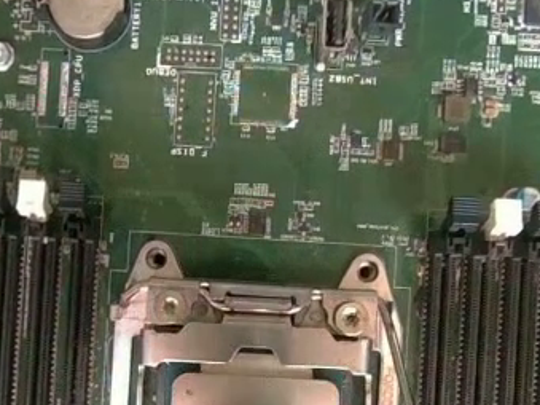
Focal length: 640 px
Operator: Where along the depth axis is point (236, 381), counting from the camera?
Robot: 15.6cm
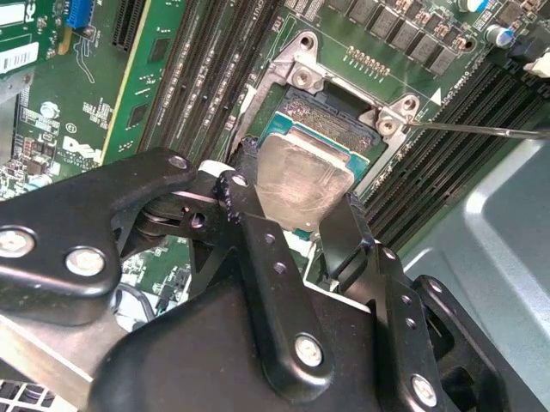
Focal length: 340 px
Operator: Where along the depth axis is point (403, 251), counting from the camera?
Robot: 21.0cm
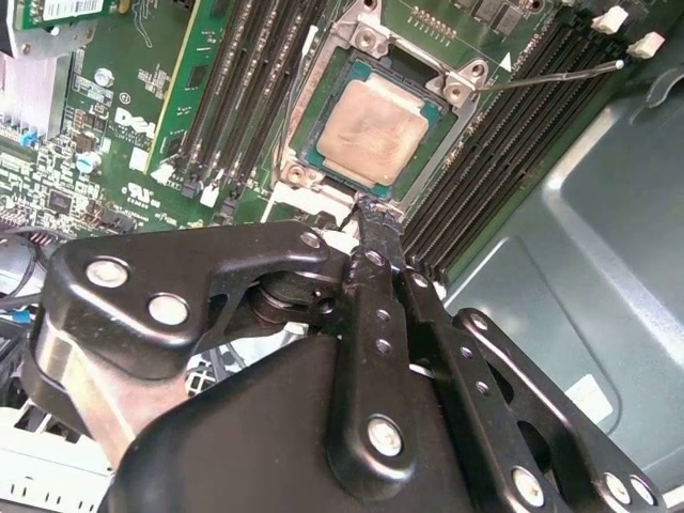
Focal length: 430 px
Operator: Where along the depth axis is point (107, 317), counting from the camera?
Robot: 6.2cm
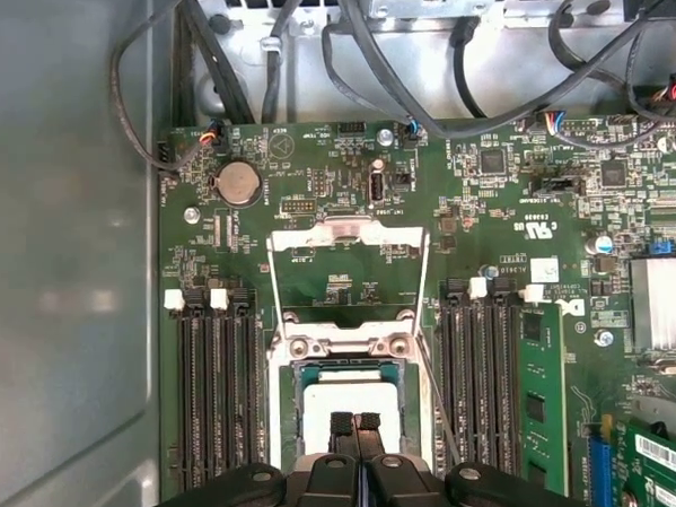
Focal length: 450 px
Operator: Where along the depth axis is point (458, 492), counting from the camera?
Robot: 10.1cm
